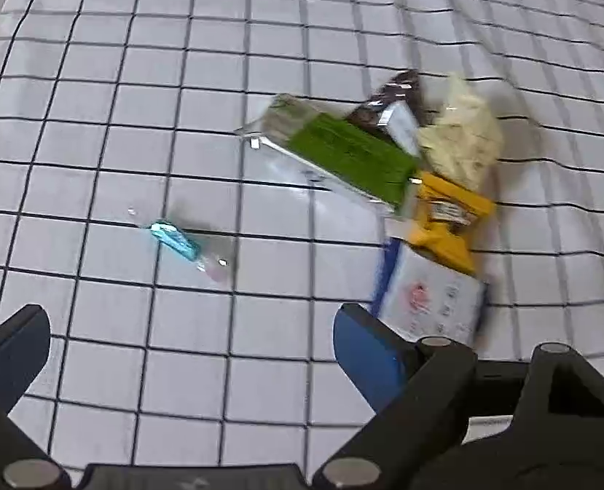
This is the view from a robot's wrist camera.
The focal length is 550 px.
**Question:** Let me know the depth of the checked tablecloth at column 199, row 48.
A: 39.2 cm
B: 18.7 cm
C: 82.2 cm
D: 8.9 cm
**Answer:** A

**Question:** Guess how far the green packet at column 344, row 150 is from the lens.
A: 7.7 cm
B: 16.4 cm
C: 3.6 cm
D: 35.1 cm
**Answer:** D

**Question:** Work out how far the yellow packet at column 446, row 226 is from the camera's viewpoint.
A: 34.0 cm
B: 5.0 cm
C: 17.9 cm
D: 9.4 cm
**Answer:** A

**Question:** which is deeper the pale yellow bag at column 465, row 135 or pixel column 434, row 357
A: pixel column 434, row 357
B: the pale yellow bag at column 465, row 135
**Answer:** B

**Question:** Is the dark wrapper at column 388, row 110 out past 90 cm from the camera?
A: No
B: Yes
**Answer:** A

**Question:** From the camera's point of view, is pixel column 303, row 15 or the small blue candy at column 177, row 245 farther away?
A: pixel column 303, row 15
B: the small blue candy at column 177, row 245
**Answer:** A

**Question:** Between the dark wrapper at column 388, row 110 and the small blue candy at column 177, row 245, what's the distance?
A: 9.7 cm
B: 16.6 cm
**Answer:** B

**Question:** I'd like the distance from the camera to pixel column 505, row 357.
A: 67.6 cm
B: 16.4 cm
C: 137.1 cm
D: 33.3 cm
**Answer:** D

